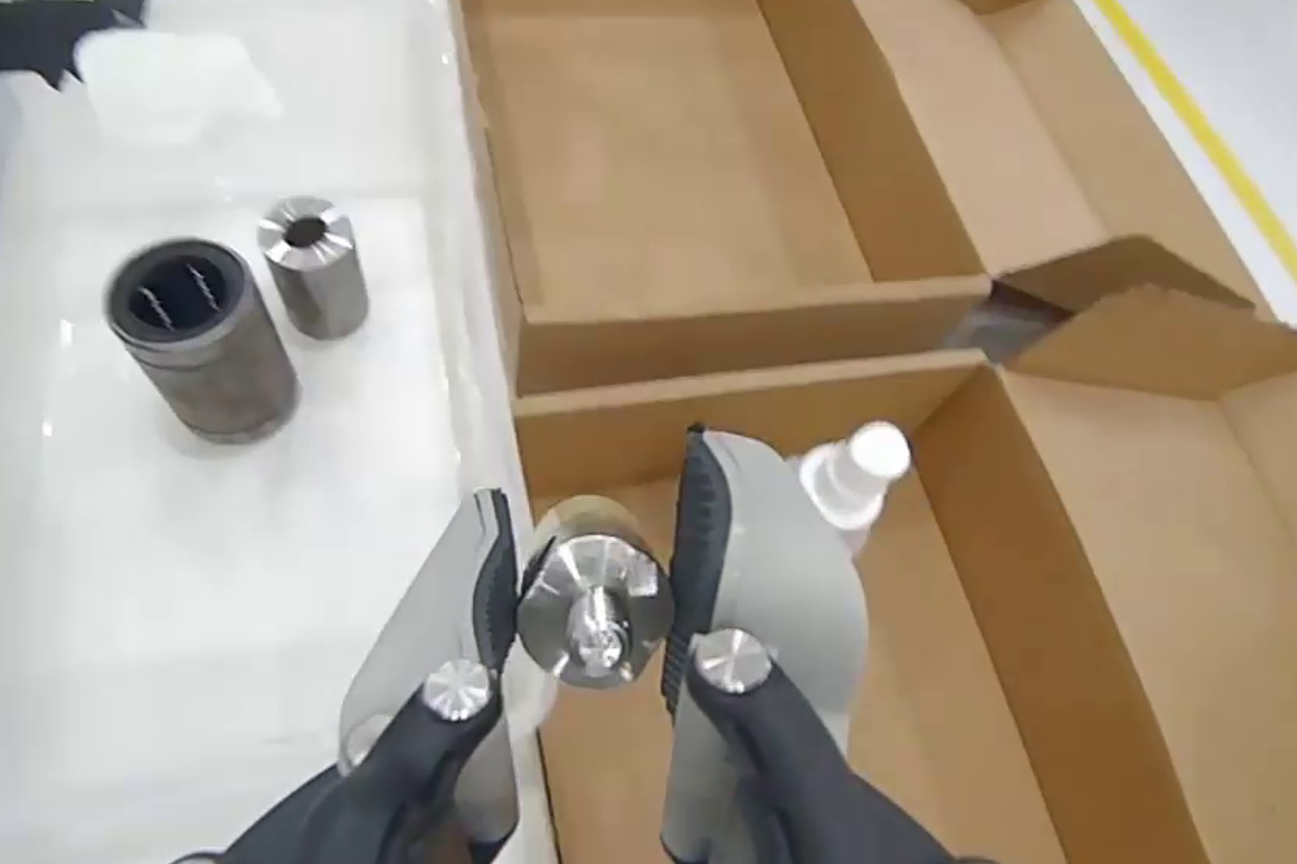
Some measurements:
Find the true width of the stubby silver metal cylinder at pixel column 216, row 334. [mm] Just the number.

51

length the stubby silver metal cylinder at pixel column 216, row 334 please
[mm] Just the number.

81

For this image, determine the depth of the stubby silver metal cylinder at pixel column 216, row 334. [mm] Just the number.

259

